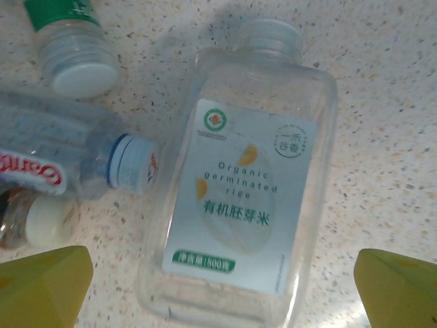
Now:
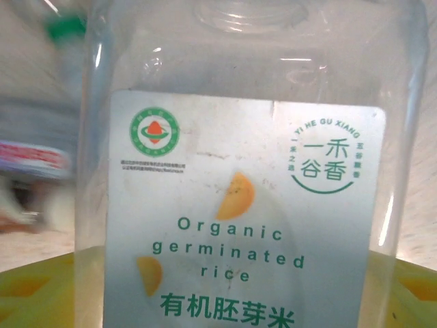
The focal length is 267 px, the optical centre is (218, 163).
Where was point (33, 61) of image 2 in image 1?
[15, 47]
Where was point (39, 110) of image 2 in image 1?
[16, 105]
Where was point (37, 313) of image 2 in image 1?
on the gripper
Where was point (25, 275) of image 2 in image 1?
on the gripper
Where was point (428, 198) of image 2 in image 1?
out of view
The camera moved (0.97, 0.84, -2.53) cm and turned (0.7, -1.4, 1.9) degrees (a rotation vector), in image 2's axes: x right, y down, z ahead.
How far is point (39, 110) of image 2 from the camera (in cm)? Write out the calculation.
Same point in image 1: (16, 105)
Lens distortion: small
Corrected for the turn = (16, 105) rotated by (-0.7, 1.4, -1.9) degrees = (25, 116)
Parallax in x = 25 − 39 = -14 px
Pixels from centre = 25 − 218 = -193 px
Depth = (focal length × move right − pixels from centre × move ahead) ÷ parallax = (267 × 0.97 − (-193) × (-2.53)) ÷ (-14) = (258.99 − 488.29) ÷ (-14) = -229.3 ÷ (-14) = 16.4 cm
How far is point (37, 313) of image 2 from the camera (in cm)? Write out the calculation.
Same point in image 1: it moves with the camera, so can't triangulate
Depth by eye ≈ 5.4 cm
